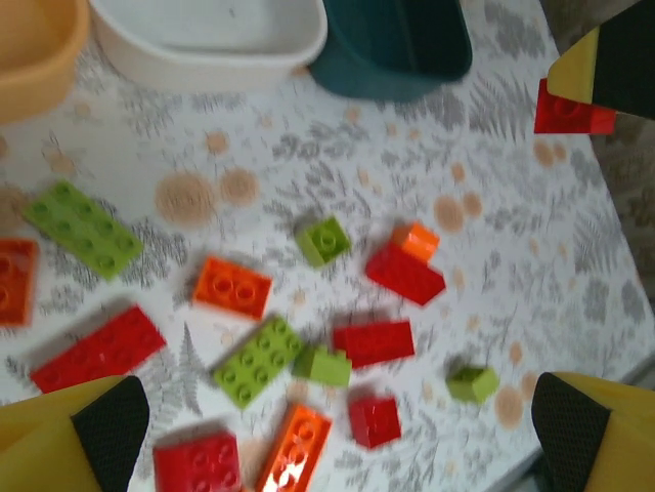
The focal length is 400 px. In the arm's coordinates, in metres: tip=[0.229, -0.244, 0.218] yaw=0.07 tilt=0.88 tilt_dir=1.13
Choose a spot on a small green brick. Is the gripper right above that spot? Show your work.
Small green brick: at (251, 369)
Where the gripper would land: (183, 375)
Gap right in the image ≈ 0.042 m
Gap up in the image ≈ 0.004 m
Image right, in the arm's axes = (cos(yaw), sin(yaw)) = (cos(0.07), sin(0.07)) = (0.998, 0.070)
Image up, in the arm's axes = (-sin(yaw), cos(yaw)) = (-0.070, 0.998)
Move = gap right × image right + gap up × image up = 0.042 × (0.998, 0.070) + 0.004 × (-0.070, 0.998) = (0.042, 0.007) m
Target = tip + move = (0.229, -0.244) + (0.042, 0.007) = (0.271, -0.237) m
Length of the move = √(0.042² + 0.007²) = 0.043 m
Lined up (within 0.02 m)? 0.043 ≥ 0.02, so no
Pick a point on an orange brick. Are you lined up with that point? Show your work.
Orange brick: at (230, 287)
Where the gripper would land: (183, 375)
Gap right in the image ≈ 0.021 m
Gap up in the image ≈ 0.057 m
Image right, in the arm's axes = (cos(yaw), sin(yaw)) = (cos(0.07), sin(0.07)) = (0.998, 0.070)
Image up, in the arm's axes = (-sin(yaw), cos(yaw)) = (-0.070, 0.998)
Move = gap right × image right + gap up × image up = 0.021 × (0.998, 0.070) + 0.057 × (-0.070, 0.998) = (0.017, 0.058) m
Target = tip + move = (0.229, -0.244) + (0.017, 0.058) = (0.246, -0.186) m
Length of the move = √(0.017² + 0.058²) = 0.060 m
Lined up (within 0.02 m)? 0.060 ≥ 0.02, so no
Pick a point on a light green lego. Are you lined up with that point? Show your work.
Light green lego: at (64, 214)
Where the gripper would land: (183, 375)
Gap right in the image ≈ -0.081 m
Gap up in the image ≈ 0.095 m
Image right, in the arm's axes = (cos(yaw), sin(yaw)) = (cos(0.07), sin(0.07)) = (0.998, 0.070)
Image up, in the arm's axes = (-sin(yaw), cos(yaw)) = (-0.070, 0.998)
Move = gap right × image right + gap up × image up = -0.081 × (0.998, 0.070) + 0.095 × (-0.070, 0.998) = (-0.087, 0.089) m
Target = tip + move = (0.229, -0.244) + (-0.087, 0.089) = (0.142, -0.155) m
Length of the move = √((-0.087)² + 0.089²) = 0.124 m
Lined up (within 0.02 m)? 0.124 ≥ 0.02, so no
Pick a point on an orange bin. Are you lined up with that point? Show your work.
Orange bin: at (44, 33)
Where the gripper would land: (183, 375)
Gap right in the image ≈ -0.109 m
Gap up in the image ≈ 0.215 m
Image right, in the arm's axes = (cos(yaw), sin(yaw)) = (cos(0.07), sin(0.07)) = (0.998, 0.070)
Image up, in the arm's axes = (-sin(yaw), cos(yaw)) = (-0.070, 0.998)
Move = gap right × image right + gap up × image up = -0.109 × (0.998, 0.070) + 0.215 × (-0.070, 0.998) = (-0.124, 0.207) m
Target = tip + move = (0.229, -0.244) + (-0.124, 0.207) = (0.105, -0.037) m
Length of the move = √((-0.124)² + 0.207²) = 0.241 m
Lined up (within 0.02 m)? 0.241 ≥ 0.02, so no
